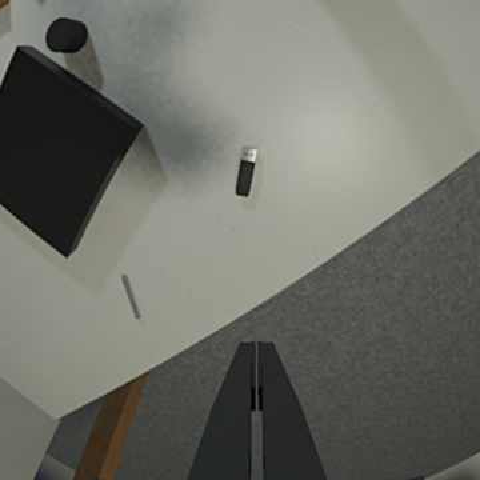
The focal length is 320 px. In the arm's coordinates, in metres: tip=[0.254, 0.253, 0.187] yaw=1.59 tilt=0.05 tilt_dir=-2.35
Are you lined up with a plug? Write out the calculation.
Plug: pixel (246, 172)
Where the gripper would land: (263, 181)
Gap right in the image: about -0.017 m
Gap up in the image: about 0.012 m
Image right, in the arm's axes = (cos(yaw), sin(yaw)) = (cos(1.59), sin(1.59)) = (-0.019, 1.000)
Image up, in the arm's axes = (-sin(yaw), cos(yaw)) = (-1.000, -0.019)
Move = gap right * image right + gap up * image up = -0.017 * (-0.019, 1.000) + 0.012 * (-1.000, -0.019) = (-0.012, -0.017) m
Goal = tip + move = (0.254, 0.253) + (-0.012, -0.017) = (0.242, 0.236) m
Length of the move = sqrt((-0.012)^2 + (-0.017)^2) = 0.021 m
Lined up (within 0.02 m)? 0.021 >= 0.02, so no
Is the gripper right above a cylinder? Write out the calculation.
Cylinder: pixel (66, 35)
Where the gripper would land: (263, 181)
Gap right in the image: about -0.182 m
Gap up in the image: about 0.161 m
Image right, in the arm's axes = (cos(yaw), sin(yaw)) = (cos(1.59), sin(1.59)) = (-0.019, 1.000)
Image up, in the arm's axes = (-sin(yaw), cos(yaw)) = (-1.000, -0.019)
Move = gap right * image right + gap up * image up = -0.182 * (-0.019, 1.000) + 0.161 * (-1.000, -0.019) = (-0.158, -0.185) m
Goal = tip + move = (0.254, 0.253) + (-0.158, -0.185) = (0.096, 0.068) m
Length of the move = sqrt((-0.158)^2 + (-0.185)^2) = 0.243 m
Lined up (within 0.02 m)? 0.243 >= 0.02, so no
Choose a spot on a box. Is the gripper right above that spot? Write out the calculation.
Box: pixel (51, 148)
Where the gripper would land: (263, 181)
Gap right in the image: about -0.213 m
Gap up in the image: about 0.050 m
Image right, in the arm's axes = (cos(yaw), sin(yaw)) = (cos(1.59), sin(1.59)) = (-0.019, 1.000)
Image up, in the arm's axes = (-sin(yaw), cos(yaw)) = (-1.000, -0.019)
Move = gap right * image right + gap up * image up = -0.213 * (-0.019, 1.000) + 0.050 * (-1.000, -0.019) = (-0.046, -0.214) m
Goal = tip + move = (0.254, 0.253) + (-0.046, -0.214) = (0.208, 0.039) m
Length of the move = sqrt((-0.046)^2 + (-0.214)^2) = 0.219 m
Lined up (within 0.02 m)? 0.219 >= 0.02, so no
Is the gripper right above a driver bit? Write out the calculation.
Driver bit: pixel (131, 296)
Where the gripper would land: (263, 181)
Gap right in the image: about -0.162 m
Gap up in the image: about -0.142 m
Image right, in the arm's axes = (cos(yaw), sin(yaw)) = (cos(1.59), sin(1.59)) = (-0.019, 1.000)
Image up, in the arm's axes = (-sin(yaw), cos(yaw)) = (-1.000, -0.019)
Move = gap right * image right + gap up * image up = -0.162 * (-0.019, 1.000) + (-0.142) * (-1.000, -0.019) = (0.145, -0.159) m
Goal = tip + move = (0.254, 0.253) + (0.145, -0.159) = (0.399, 0.094) m
Length of the move = sqrt(0.145^2 + (-0.159)^2) = 0.215 m
Lined up (within 0.02 m)? 0.215 >= 0.02, so no
